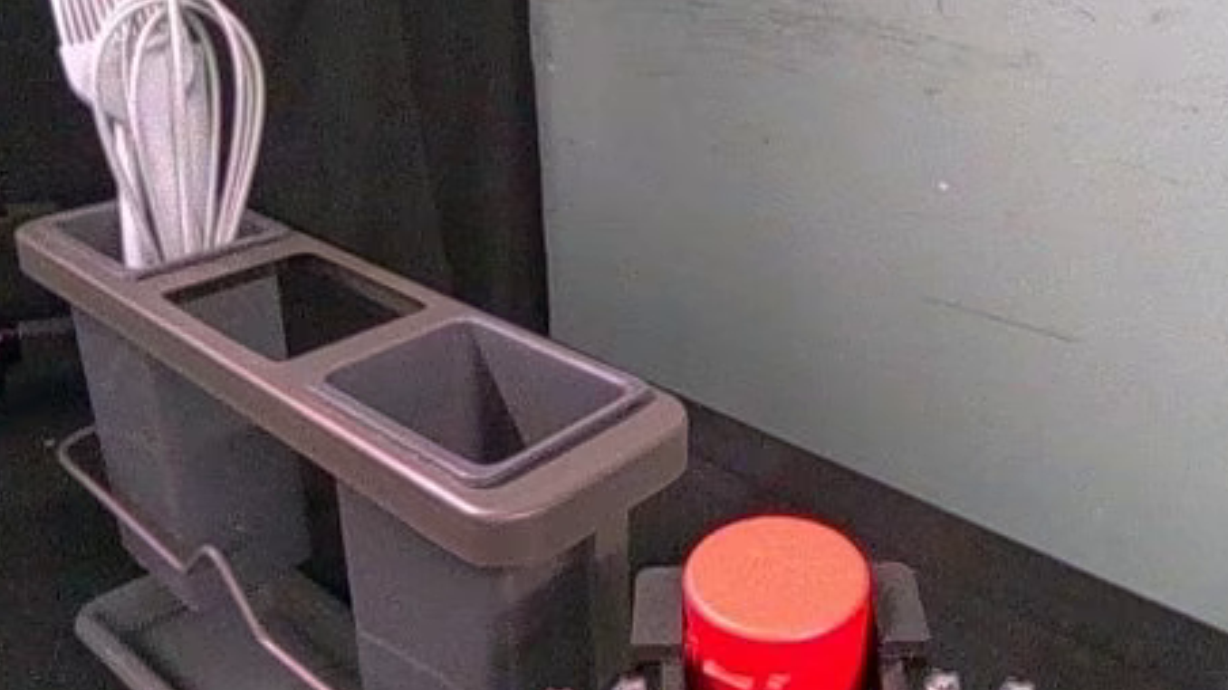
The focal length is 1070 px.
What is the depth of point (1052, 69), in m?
0.701
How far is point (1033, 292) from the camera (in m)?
0.751
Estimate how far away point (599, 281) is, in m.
1.044
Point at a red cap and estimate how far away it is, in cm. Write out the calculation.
Location: (778, 588)
Endpoints: (685, 634), (870, 634)
Size in pixels = 870 − 685 = 185 px
Actual size ≈ 2.4 cm
Depth = focal length × actual size / size in pixels = 1070 × 2.4 / 185 = 13.9 cm
